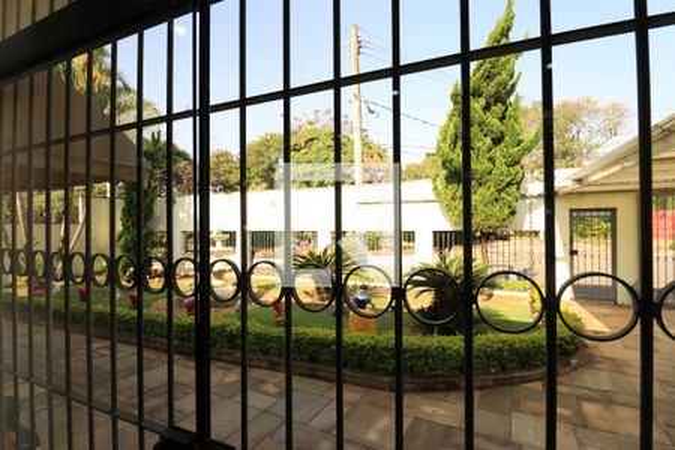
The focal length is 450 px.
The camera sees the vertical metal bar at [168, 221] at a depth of 125.0cm.
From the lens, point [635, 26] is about 90.3cm away.
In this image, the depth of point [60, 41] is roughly 117.5cm.
